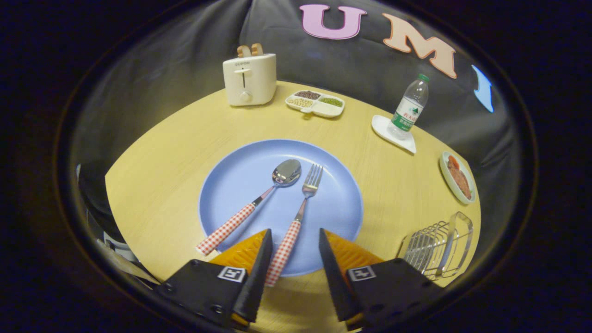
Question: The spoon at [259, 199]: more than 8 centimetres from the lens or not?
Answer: yes

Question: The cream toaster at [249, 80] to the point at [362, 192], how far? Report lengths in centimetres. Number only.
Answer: 37.6

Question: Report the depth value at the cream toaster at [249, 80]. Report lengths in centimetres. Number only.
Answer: 29.2

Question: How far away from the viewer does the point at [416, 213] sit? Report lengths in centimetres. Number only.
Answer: 20.5

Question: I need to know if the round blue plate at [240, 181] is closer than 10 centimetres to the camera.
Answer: no

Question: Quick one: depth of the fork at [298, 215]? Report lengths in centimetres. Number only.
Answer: 17.4

